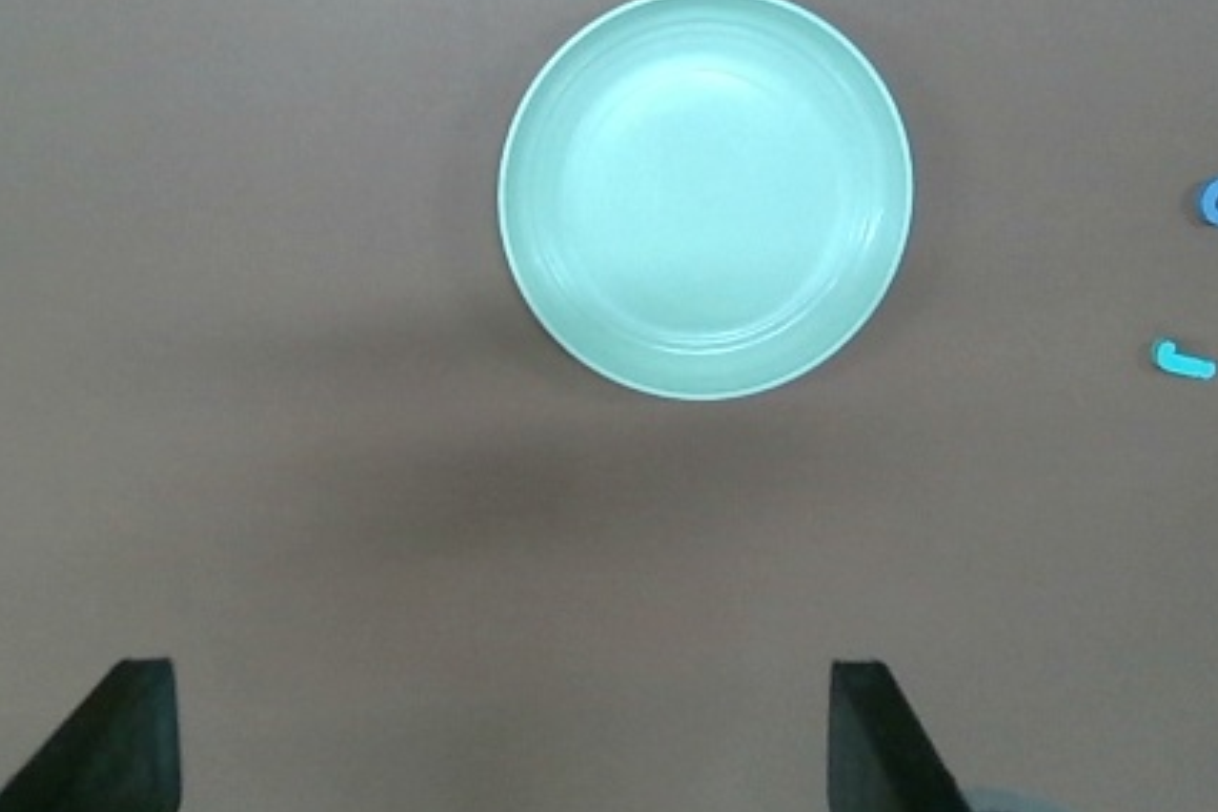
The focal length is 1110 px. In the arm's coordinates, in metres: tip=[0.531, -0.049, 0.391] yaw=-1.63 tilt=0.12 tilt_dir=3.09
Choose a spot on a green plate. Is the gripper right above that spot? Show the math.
Green plate: at (710, 187)
Where the gripper would land: (553, 227)
Offset right in the image: about 0.078 m
Offset up in the image: about 0.018 m
Image right, in the arm's axes = (cos(yaw), sin(yaw)) = (cos(-1.63), sin(-1.63)) = (-0.059, -0.998)
Image up, in the arm's axes = (-sin(yaw), cos(yaw)) = (0.998, -0.059)
Move = offset right * image right + offset up * image up = 0.078 * (-0.059, -0.998) + 0.018 * (0.998, -0.059) = (0.013, -0.079) m
Goal = tip + move = (0.531, -0.049) + (0.013, -0.079) = (0.544, -0.128) m
Distance to move = sqrt(0.013^2 + (-0.079)^2) = 0.080 m
Lined up (within 0.02 m)? 0.080 >= 0.02, so no
